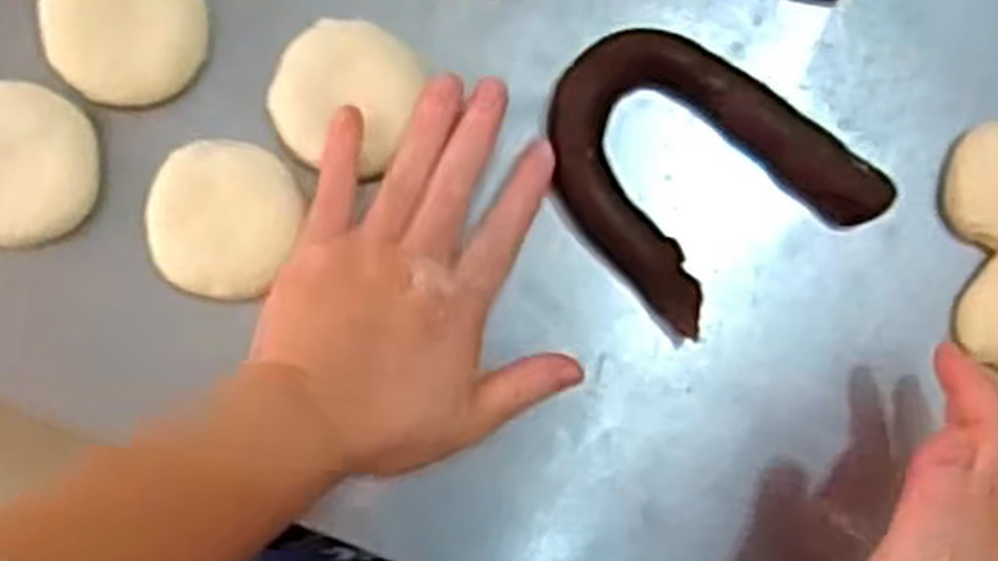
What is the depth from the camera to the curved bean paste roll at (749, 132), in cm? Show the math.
Edges: (549, 102), (895, 199)
Real size across the view: about 16.2 cm
Size in pixels = sqrt((895 - 549)^2 + (199 - 102)^2) = 359 px
Focal length: about 1220 px
Depth = focal length * real size / size in pixels = 1220 * 16.2 / 359 = 55.1 cm
